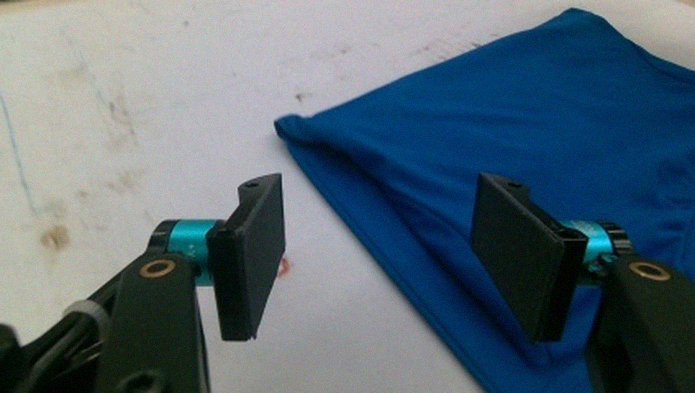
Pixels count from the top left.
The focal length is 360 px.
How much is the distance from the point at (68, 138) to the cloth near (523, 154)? around 11.3 inches
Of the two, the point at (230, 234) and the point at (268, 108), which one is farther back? the point at (268, 108)
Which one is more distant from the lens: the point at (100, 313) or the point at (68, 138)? the point at (68, 138)
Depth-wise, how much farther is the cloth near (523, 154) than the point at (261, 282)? around 5.7 inches
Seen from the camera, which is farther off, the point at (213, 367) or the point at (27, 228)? the point at (27, 228)
